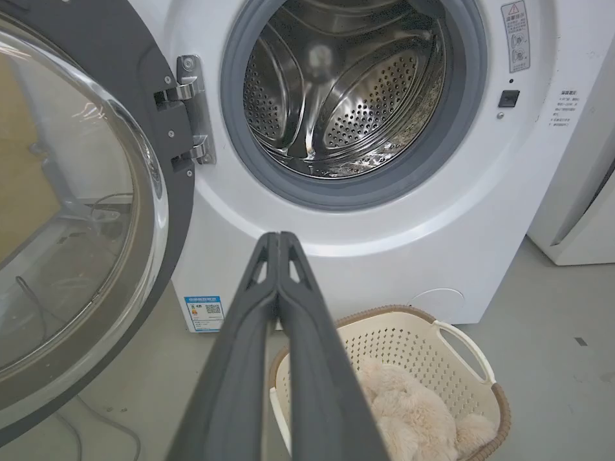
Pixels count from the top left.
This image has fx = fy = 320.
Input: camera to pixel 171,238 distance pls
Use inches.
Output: Looks like 15.2 inches.
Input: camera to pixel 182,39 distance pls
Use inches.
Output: Looks like 13.8 inches.
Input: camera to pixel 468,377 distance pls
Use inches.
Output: Looks like 19.1 inches.
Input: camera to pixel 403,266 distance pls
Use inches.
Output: Looks like 22.1 inches.
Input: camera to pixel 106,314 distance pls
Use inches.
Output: Looks like 12.0 inches.
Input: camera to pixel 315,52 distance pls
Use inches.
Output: Looks like 27.8 inches.
